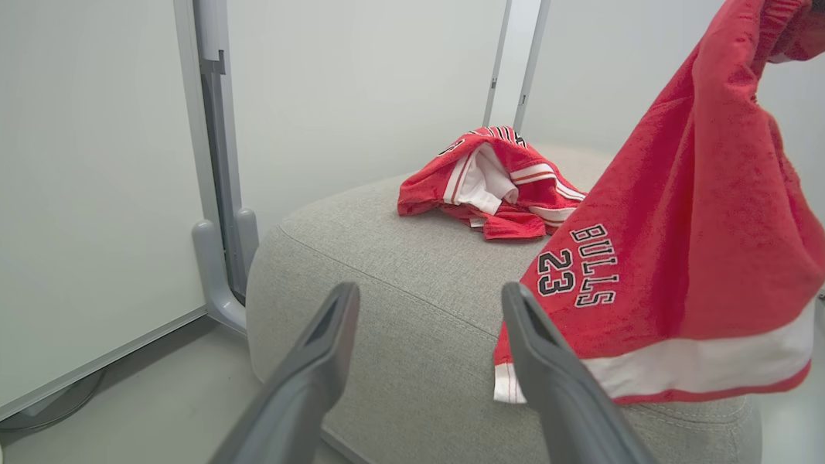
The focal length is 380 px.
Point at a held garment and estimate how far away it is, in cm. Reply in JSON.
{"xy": [682, 232], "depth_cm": 22.3}
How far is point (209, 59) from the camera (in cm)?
53.5
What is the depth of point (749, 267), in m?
0.187
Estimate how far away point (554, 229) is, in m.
0.421
